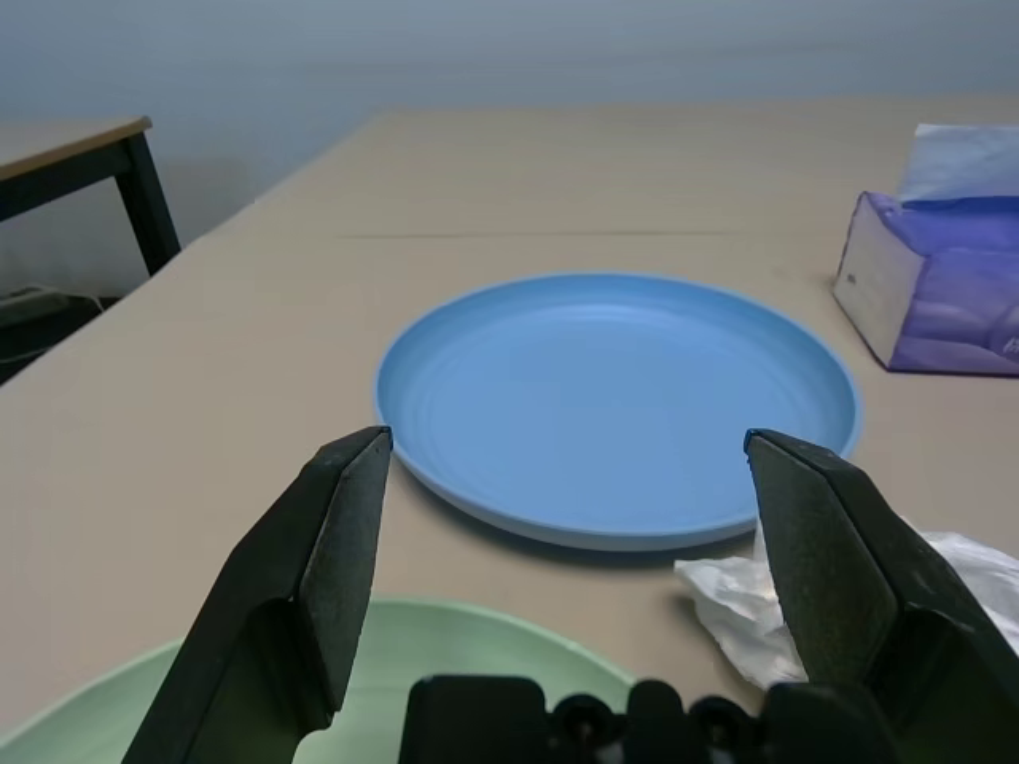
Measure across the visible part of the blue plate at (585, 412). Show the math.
Actual size ≈ 18.0 cm
Edge pixels: (378, 412), (858, 412)
Apparent size = 858 - 378 = 480 px
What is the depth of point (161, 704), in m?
0.06
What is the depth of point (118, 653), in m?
0.18
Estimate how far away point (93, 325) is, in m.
0.40
